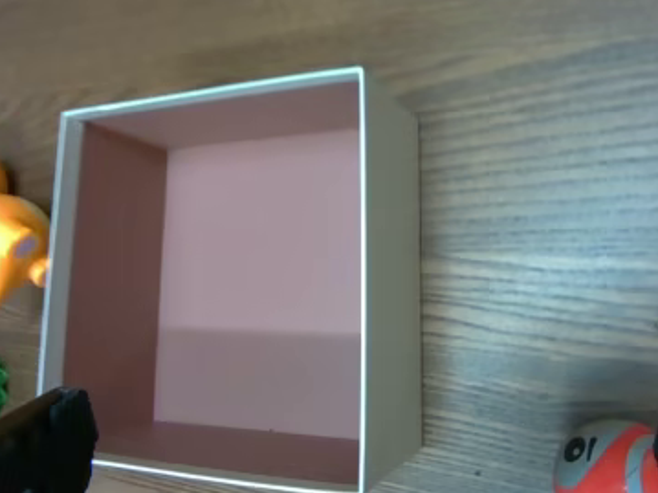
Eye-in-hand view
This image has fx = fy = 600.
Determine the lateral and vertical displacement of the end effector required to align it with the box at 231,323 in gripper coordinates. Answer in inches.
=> 3.5 inches left, 6.3 inches down
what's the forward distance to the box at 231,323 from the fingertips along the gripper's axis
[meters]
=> 0.247 meters
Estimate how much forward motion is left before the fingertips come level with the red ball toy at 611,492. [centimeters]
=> 10.1 centimeters
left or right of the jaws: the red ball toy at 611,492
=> right
